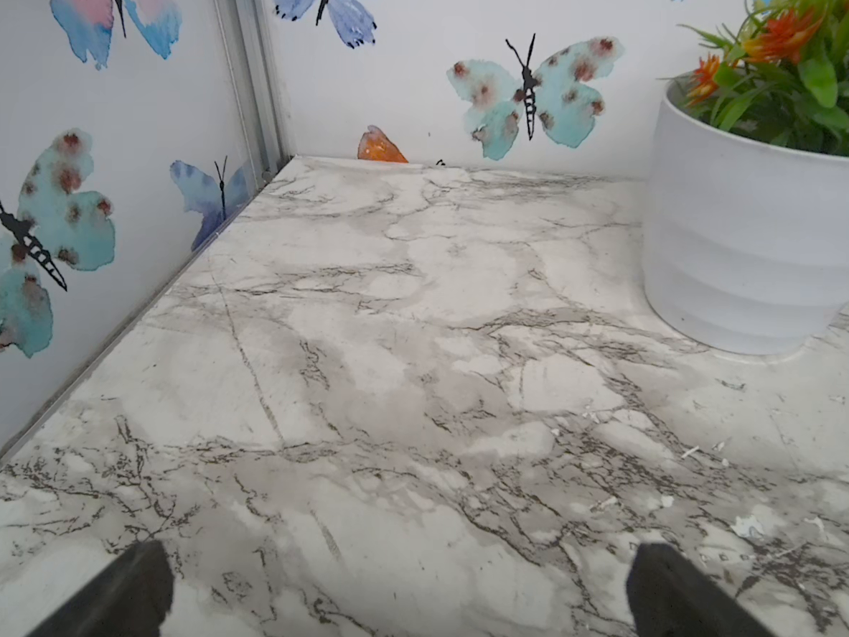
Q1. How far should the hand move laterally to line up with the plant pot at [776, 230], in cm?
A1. Something like 17.0 centimetres right.

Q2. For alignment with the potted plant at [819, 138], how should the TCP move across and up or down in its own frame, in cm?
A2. It's 17.6 centimetres right and 5.0 centimetres up in the gripper's frame.

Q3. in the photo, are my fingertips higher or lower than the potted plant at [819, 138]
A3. The fingertips are lower in the photo.

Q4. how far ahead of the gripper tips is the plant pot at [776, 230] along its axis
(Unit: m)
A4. Around 0.140 metres to go.

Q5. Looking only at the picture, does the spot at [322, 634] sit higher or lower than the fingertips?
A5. The spot at [322, 634] is lower in the picture.

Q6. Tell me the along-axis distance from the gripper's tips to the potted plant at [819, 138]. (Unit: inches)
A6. 5.6 inches ahead.

